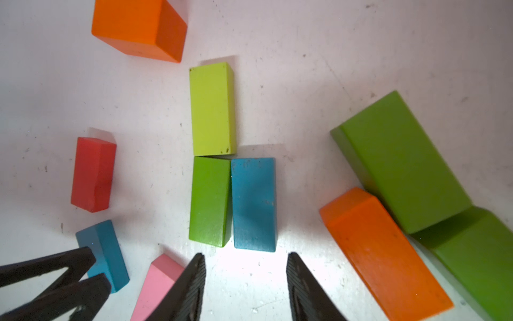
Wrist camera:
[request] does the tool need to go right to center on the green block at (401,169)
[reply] yes
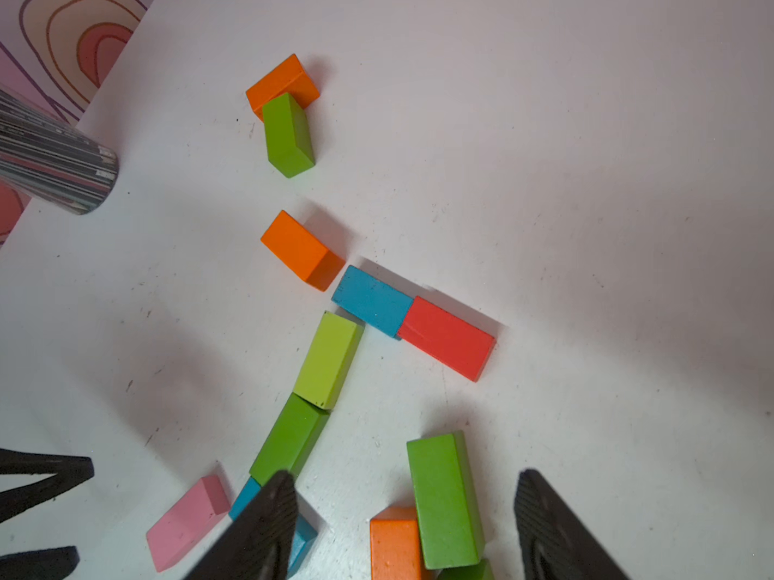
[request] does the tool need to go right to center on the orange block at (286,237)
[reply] no
